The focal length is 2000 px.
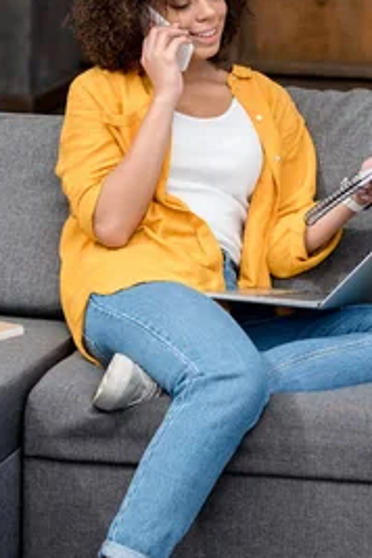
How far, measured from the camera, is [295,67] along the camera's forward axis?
23.6 ft

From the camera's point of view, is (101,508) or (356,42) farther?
(356,42)

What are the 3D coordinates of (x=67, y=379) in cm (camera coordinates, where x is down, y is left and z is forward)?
(16, 18, 310)

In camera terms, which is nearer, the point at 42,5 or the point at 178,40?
the point at 178,40

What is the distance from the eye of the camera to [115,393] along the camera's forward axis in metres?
2.97

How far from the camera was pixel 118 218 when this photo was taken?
10.3 ft

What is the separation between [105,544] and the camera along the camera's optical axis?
2886 millimetres

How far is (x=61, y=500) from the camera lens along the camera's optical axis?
3.09 metres

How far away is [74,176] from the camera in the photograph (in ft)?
10.5

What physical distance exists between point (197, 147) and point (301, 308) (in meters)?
0.32

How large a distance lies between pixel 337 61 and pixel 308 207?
12.8ft

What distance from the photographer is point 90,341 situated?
10.3ft

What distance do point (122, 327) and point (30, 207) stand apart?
517 millimetres

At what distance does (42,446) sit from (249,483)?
33 cm

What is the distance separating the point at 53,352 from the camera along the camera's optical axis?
3.25m

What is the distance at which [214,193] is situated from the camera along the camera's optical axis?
10.7ft

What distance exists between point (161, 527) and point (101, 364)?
37cm

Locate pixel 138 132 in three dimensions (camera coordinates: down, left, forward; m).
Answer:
(-0.23, 0.07, 3.13)

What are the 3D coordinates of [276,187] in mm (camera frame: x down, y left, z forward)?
(-153, -152, 3339)

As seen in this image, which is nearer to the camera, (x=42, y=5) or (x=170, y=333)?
(x=170, y=333)

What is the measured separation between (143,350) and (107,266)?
205 millimetres
